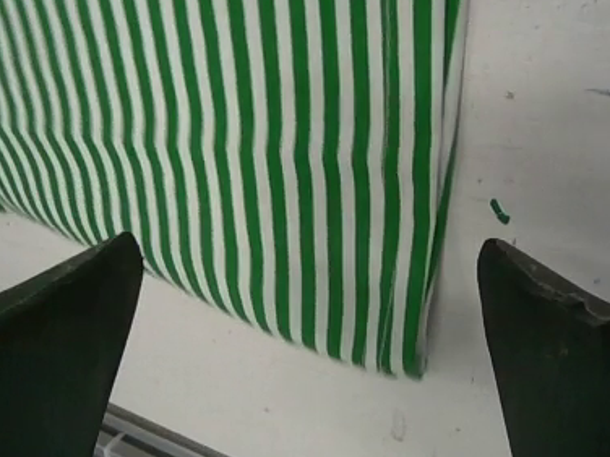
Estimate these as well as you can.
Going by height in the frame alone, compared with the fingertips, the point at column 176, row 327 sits lower.
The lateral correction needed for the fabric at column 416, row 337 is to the right.
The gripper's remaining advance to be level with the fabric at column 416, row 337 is 0.015 m.
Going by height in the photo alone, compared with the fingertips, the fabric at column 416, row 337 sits lower.
